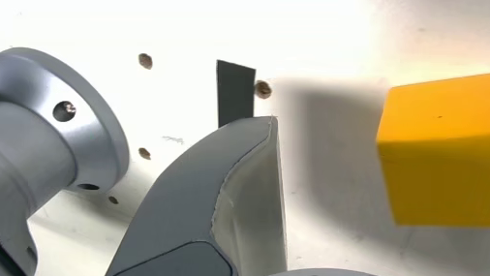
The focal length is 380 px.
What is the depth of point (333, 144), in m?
0.18
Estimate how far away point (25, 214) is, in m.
0.20
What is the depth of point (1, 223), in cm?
18.9
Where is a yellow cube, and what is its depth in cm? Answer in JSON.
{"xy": [444, 135], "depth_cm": 12.0}
